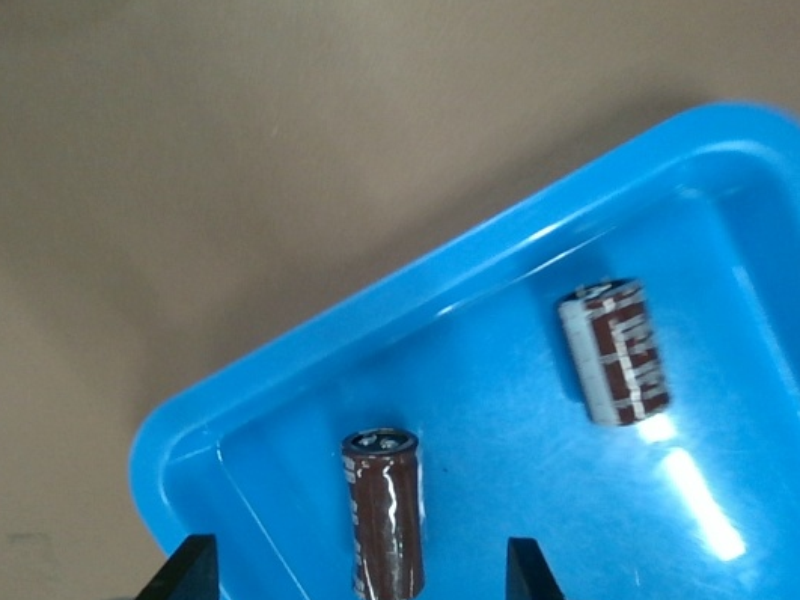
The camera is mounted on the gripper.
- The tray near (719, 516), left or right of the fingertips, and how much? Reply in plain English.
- The side offset from the fingertips to the tray near (719, 516) works out to 13.9 cm right.
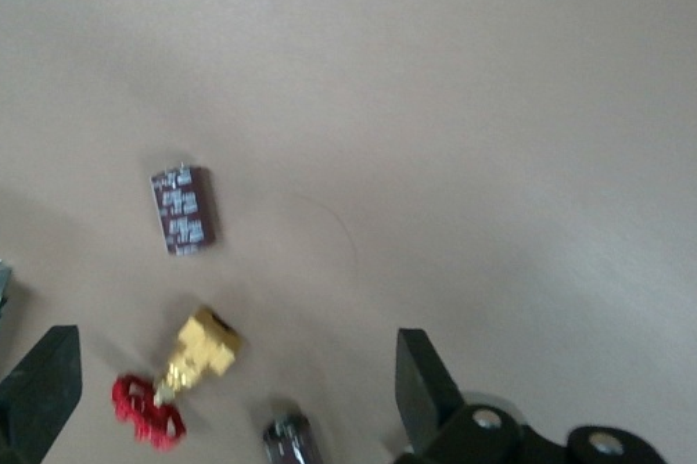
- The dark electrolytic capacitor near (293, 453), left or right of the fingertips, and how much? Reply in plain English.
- The side offset from the fingertips to the dark electrolytic capacitor near (293, 453) works out to 2.2 cm right.
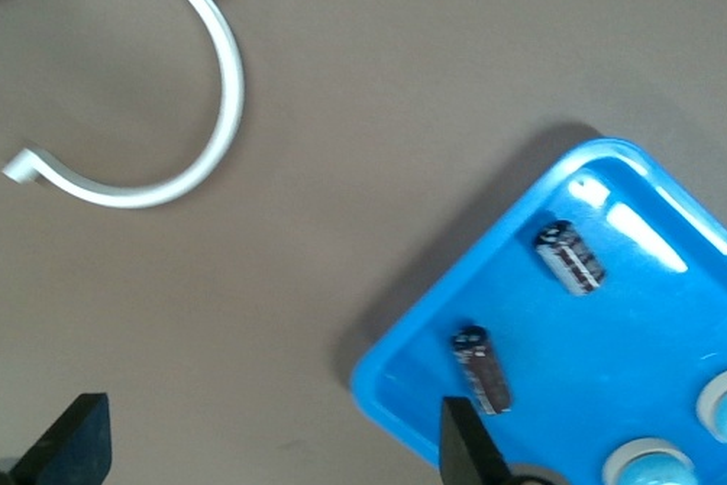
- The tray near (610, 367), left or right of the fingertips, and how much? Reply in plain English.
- The side offset from the fingertips to the tray near (610, 367) works out to 24.2 cm right.
